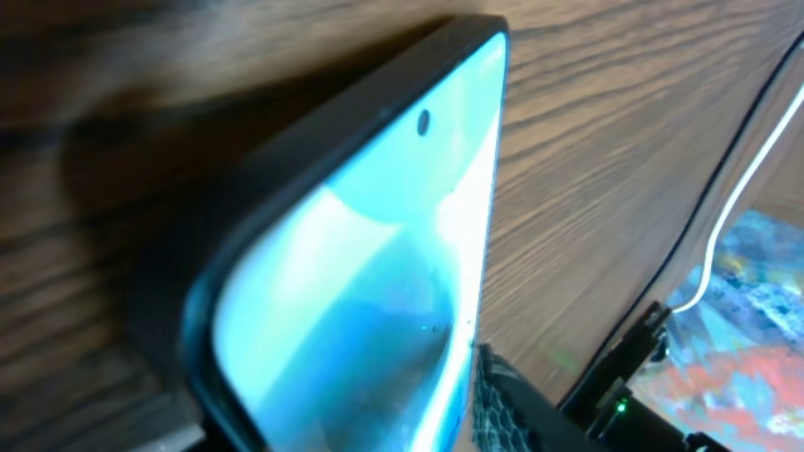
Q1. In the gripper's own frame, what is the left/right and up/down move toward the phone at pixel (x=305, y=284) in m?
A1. left 0.01, up 0.04

